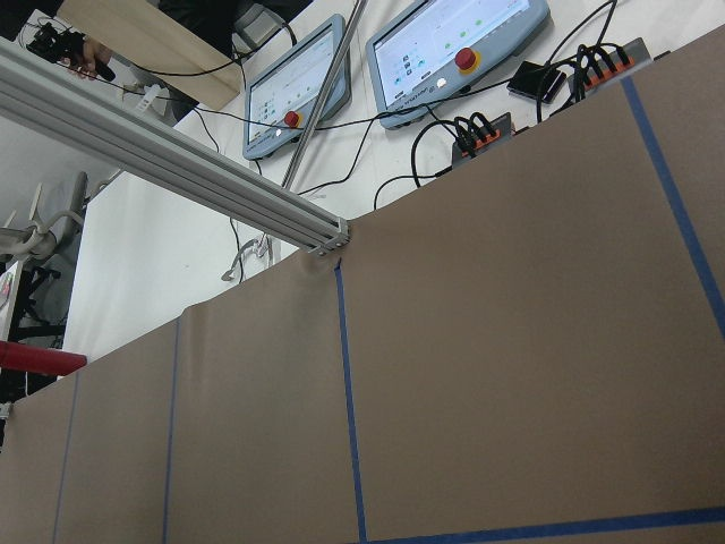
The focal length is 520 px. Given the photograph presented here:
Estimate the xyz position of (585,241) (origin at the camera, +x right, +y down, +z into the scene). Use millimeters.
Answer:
(214, -27, 507)

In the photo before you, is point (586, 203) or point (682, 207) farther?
point (586, 203)

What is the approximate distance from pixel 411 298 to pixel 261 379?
27.7 cm

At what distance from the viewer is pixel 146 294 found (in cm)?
129.6

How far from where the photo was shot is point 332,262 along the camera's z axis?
2.392 feet

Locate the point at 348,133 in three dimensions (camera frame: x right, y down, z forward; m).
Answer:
(-0.028, -0.251, 0.959)

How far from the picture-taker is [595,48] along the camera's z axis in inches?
23.28

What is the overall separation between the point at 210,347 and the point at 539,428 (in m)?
0.57

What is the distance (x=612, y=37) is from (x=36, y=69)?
642 millimetres

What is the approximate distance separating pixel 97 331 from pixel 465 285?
1.19m

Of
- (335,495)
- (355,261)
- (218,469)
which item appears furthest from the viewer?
(218,469)

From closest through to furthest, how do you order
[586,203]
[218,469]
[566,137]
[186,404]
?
[586,203], [566,137], [218,469], [186,404]

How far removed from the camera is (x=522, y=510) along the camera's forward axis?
0.47 meters

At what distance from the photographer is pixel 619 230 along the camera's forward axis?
1.601 ft

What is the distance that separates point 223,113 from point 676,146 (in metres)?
1.08

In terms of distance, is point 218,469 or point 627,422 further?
point 218,469

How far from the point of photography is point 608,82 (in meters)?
0.62

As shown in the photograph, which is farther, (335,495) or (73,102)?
(335,495)

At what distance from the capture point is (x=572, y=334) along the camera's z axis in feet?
1.60

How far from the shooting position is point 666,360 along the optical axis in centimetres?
43.3

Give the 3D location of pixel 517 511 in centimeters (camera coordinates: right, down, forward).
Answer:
(13.9, 21.9, 47.6)

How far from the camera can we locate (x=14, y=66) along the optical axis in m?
0.42

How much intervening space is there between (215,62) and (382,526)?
1096mm
